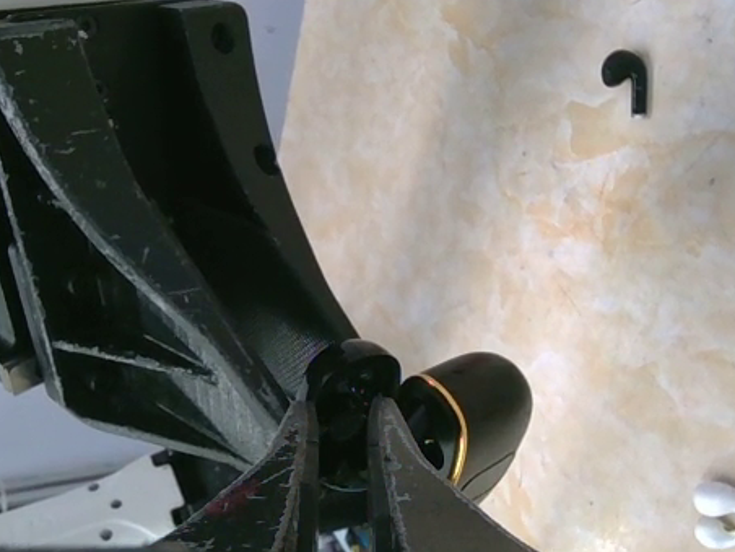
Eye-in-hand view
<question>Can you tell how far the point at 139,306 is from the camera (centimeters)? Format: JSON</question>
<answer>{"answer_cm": 17.7}</answer>
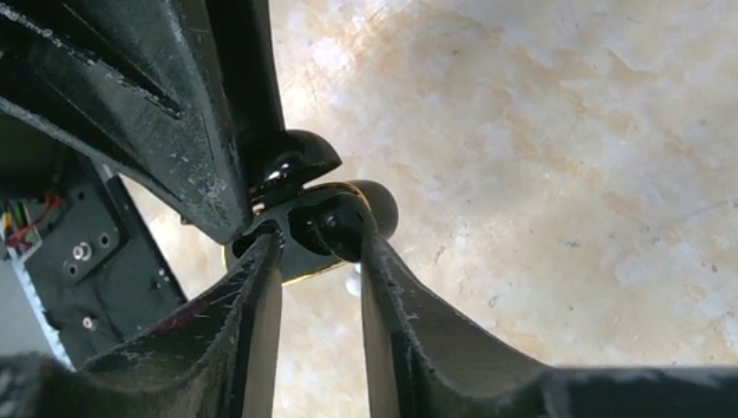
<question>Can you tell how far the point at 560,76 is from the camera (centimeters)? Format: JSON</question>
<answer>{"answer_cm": 31.8}</answer>
